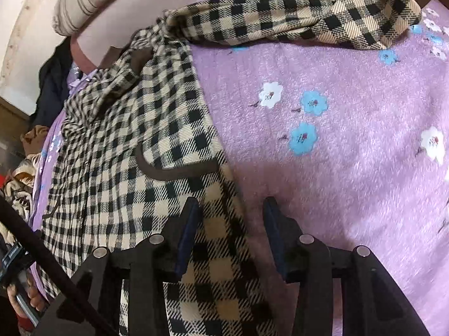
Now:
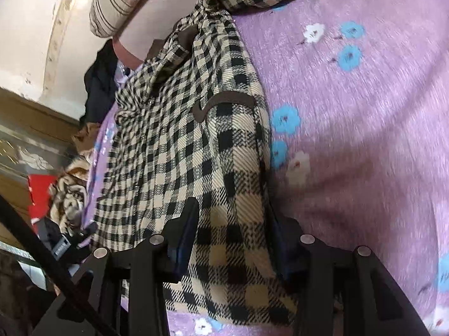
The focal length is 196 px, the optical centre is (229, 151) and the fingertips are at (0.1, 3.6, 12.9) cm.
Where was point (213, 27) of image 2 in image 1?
[168, 59]
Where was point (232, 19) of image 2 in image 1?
[189, 49]
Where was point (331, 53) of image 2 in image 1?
[284, 129]
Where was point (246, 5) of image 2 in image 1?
[206, 39]
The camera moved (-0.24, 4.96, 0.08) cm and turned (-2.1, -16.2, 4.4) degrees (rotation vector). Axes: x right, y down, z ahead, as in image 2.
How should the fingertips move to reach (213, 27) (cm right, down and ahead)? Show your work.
Match in image 1: (168, 59)
Lens distortion: too large to triangulate
Depth by eye ≈ 25.5 cm
Right of the camera ≈ -2.6 cm
Down from the camera ≈ -19.1 cm
Offset = (right, down, depth) - fingertips = (-2.6, -19.1, 25.5) - (0.1, 3.6, 12.9) = (-2.7, -22.7, 12.6) cm
Would the fingertips close on that exact spot? no
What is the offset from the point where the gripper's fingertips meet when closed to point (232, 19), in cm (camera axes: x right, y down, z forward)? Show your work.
Match in image 1: (189, 49)
Lens distortion: too large to triangulate
Depth by eye ≈ 25.0 cm
Right of the camera ≈ 0.3 cm
Down from the camera ≈ -20.3 cm
Offset = (right, down, depth) - fingertips = (0.3, -20.3, 25.0) - (0.1, 3.6, 12.9) = (0.2, -23.9, 12.1) cm
Would the fingertips close on that exact spot? no
